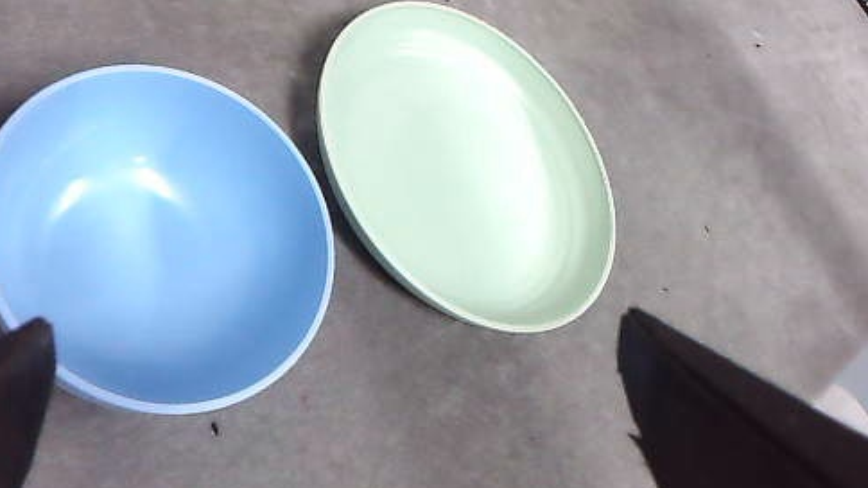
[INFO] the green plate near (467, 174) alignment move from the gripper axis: right: 7.1 cm, then down: 11.0 cm
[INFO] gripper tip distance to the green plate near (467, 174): 34.9 cm
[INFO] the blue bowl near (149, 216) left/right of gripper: left
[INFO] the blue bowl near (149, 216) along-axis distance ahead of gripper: 21.3 cm
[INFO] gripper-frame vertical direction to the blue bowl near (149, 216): down
